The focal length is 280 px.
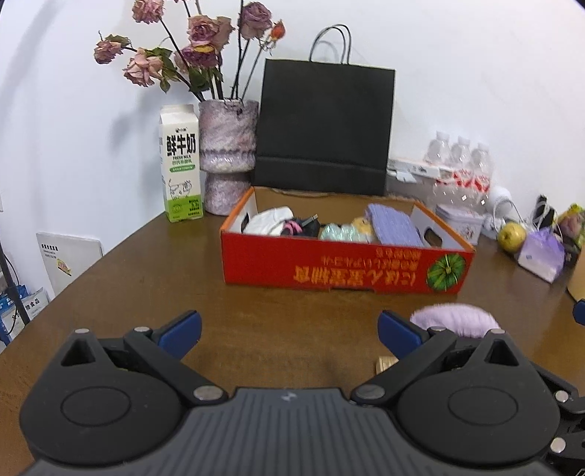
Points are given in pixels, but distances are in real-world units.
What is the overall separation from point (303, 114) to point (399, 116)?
243 mm

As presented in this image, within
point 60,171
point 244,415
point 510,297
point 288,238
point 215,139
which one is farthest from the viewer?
point 60,171

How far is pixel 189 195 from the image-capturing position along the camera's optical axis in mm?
520

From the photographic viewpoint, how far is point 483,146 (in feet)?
1.739

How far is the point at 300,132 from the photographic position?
49.5 cm

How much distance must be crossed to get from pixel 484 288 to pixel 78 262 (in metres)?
1.169

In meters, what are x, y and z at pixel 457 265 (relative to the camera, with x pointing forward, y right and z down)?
(0.313, 0.214, 0.034)

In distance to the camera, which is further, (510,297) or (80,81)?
(80,81)

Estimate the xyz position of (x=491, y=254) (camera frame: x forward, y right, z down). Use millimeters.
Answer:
(475, 423, 32)

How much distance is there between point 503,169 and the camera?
22.27 inches

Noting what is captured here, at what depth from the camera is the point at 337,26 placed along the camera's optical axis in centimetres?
48.2

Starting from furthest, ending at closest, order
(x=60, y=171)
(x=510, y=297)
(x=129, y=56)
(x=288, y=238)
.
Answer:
(x=60, y=171) → (x=129, y=56) → (x=510, y=297) → (x=288, y=238)

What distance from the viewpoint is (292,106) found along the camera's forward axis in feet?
1.569

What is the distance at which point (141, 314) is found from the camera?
265 mm

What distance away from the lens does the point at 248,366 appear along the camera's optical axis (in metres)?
0.220

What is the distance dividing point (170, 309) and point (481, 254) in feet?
1.828

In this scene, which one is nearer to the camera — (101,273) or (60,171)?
(101,273)

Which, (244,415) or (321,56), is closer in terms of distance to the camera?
(244,415)

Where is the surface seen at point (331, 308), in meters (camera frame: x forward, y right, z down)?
(0.306, 0.044, 0.080)

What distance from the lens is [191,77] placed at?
0.453 meters

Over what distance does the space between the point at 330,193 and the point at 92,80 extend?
2.510 ft

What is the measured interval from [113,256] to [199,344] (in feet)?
0.839

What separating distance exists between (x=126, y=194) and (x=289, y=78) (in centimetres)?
55.0
